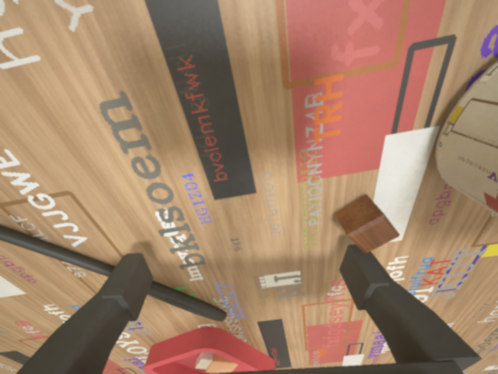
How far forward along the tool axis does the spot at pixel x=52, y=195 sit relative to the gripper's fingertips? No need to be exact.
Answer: Roughly 11 millimeters ahead of the tips.
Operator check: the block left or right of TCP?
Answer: I'd say right.
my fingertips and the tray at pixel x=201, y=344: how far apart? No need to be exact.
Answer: 107 millimeters away.
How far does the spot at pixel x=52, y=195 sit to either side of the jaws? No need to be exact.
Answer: Just about 92 millimeters to the left.
